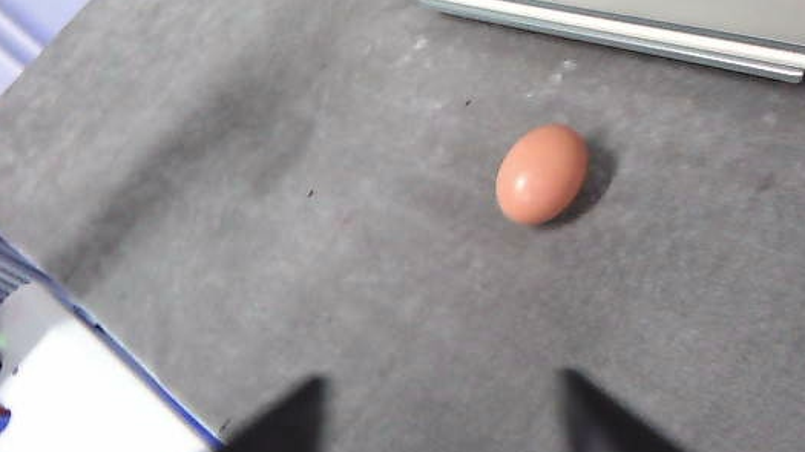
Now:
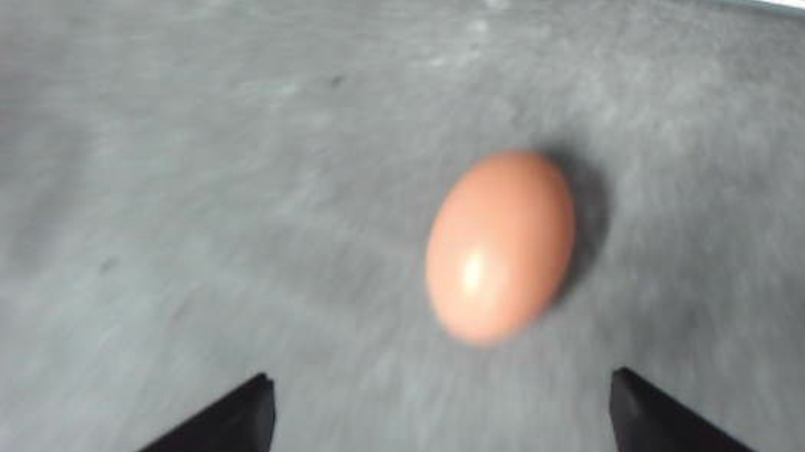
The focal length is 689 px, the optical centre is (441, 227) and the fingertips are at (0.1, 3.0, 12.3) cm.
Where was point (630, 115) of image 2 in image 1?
[635, 125]
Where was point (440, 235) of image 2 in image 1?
[505, 167]
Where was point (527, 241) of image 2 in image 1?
[553, 164]
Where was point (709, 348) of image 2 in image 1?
[655, 244]
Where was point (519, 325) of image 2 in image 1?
[543, 218]
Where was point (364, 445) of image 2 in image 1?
[441, 290]
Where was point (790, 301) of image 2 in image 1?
[707, 222]
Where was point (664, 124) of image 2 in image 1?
[653, 130]
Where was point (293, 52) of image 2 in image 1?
[445, 87]
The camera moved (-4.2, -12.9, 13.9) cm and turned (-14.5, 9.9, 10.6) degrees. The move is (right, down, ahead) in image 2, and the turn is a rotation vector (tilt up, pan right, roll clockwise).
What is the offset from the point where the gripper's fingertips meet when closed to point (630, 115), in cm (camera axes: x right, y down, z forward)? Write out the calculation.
Match in image 1: (635, 125)
Lens distortion: small
Without the rotation = (635, 125) rotated by (14.5, -9.9, -10.6) degrees = (482, -83)
Disparity in y = -83 - 115 = -198 px
Pixels from centre = -83 - 227 = -310 px
Depth = (focal length * move down - pixels from centre * move ahead) / disparity = (689 * (-12.9) - (-310) * 13.9) / (-198) = (-8888.1 - (-4309)) / (-198) = -4579.1 / (-198) = 23.1 cm
Right of the camera = (x - centre x) * depth / focal length = (630 - 441) * 23.1 / 689 = 6.3 cm
Down from the camera = (y - centre y) * depth / focal length = (115 - 227) * 23.1 / 689 = -3.8 cm
From the fingertips = (right, down, depth) - fingertips = (6.3, -3.8, 23.1) - (0.1, 3.0, 12.3) = (6.2, -6.8, 10.8) cm
Between the fingers? no
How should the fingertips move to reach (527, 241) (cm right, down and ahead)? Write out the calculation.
Match in image 1: (553, 164)
Lens distortion: small
Without the rotation = (553, 164) rotated by (14.5, -9.9, -10.6) degrees = (405, -27)
Disparity in y = -27 - 241 = -268 px
Pixels from centre = -27 - 227 = -254 px
Depth = (focal length * move down - pixels from centre * move ahead) / disparity = (689 * (-12.9) - (-254) * 13.9) / (-268) = (-8888.1 - (-3530.6)) / (-268) = -5357.5 / (-268) = 20.0 cm
Right of the camera = (x - centre x) * depth / focal length = (527 - 441) * 20.0 / 689 = 2.5 cm
Down from the camera = (y - centre y) * depth / focal length = (241 - 227) * 20.0 / 689 = 0.4 cm
From the fingertips = (right, down, depth) - fingertips = (2.5, 0.4, 20.0) - (0.1, 3.0, 12.3) = (2.4, -2.6, 7.7) cm
Between the fingers? no
